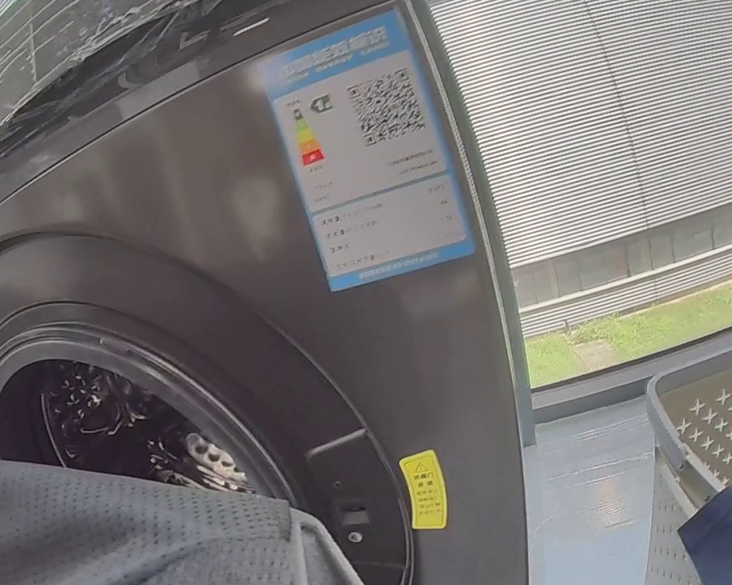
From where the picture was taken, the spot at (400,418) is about 8.3 in away.
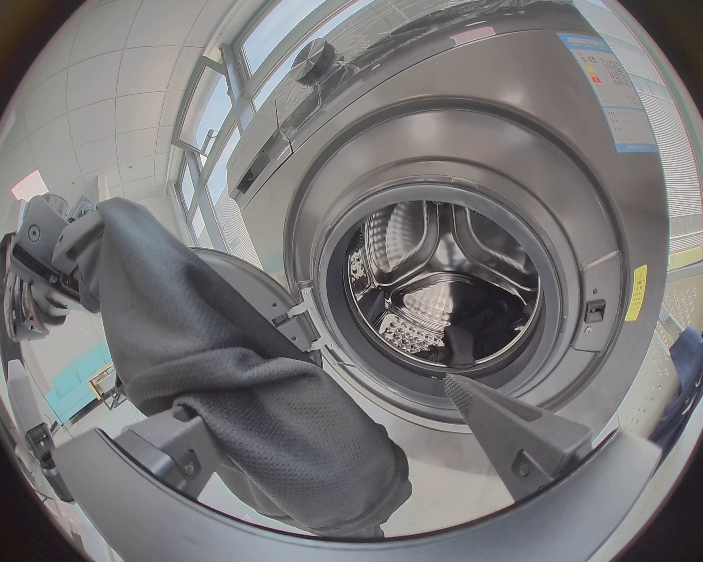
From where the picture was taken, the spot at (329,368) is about 14.8 in away.
